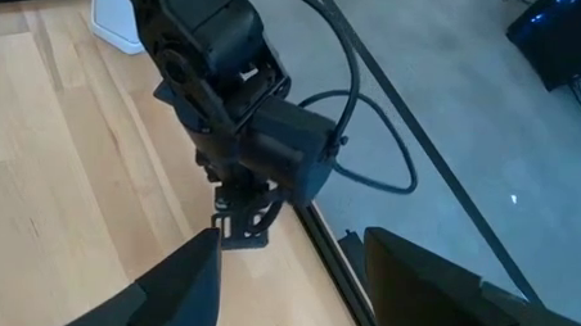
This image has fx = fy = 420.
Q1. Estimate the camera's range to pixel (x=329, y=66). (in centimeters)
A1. 201 cm

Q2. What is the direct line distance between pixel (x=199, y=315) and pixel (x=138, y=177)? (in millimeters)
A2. 479 mm

